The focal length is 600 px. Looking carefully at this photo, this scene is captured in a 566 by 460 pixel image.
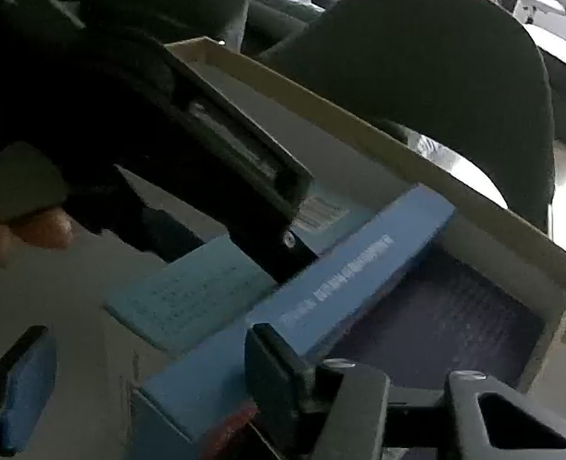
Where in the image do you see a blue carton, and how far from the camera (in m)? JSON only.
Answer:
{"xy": [313, 309], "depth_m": 0.181}

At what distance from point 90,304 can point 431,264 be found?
0.169 m

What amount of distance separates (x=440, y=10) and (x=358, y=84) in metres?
0.178

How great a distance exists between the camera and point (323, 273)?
0.200m

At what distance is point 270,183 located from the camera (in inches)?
6.61

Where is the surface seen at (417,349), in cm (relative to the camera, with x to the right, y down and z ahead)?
(4.9, 4.2, 20.9)

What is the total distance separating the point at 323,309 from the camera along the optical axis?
0.599 feet

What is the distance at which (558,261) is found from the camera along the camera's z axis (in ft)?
0.807

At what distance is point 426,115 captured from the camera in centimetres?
92.1

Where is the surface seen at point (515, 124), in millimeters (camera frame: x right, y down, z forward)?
(354, -150, 848)

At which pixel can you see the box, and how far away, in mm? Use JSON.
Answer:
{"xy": [498, 237], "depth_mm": 261}

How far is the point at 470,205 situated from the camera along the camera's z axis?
0.266m

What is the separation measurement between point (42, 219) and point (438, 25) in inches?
32.09

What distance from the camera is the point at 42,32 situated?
0.148 meters

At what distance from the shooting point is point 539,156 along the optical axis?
821 millimetres

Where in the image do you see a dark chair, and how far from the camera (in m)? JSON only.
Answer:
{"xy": [434, 77], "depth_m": 0.889}
